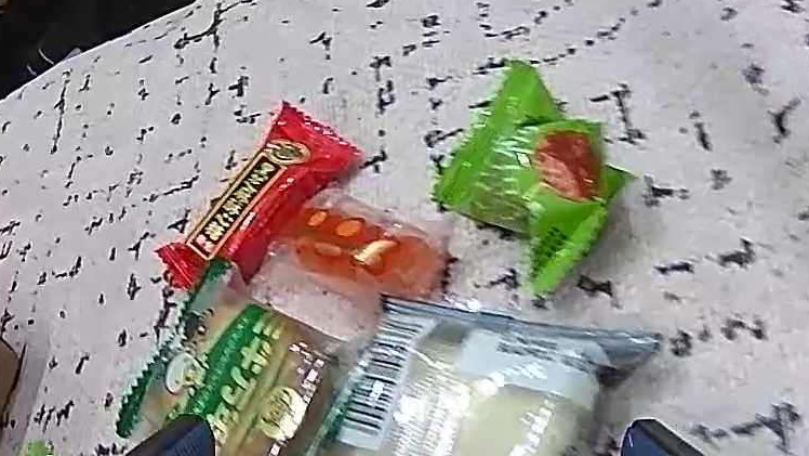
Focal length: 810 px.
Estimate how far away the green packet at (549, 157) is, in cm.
21.1
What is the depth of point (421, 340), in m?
0.181
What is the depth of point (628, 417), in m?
0.178
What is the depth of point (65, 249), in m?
0.322
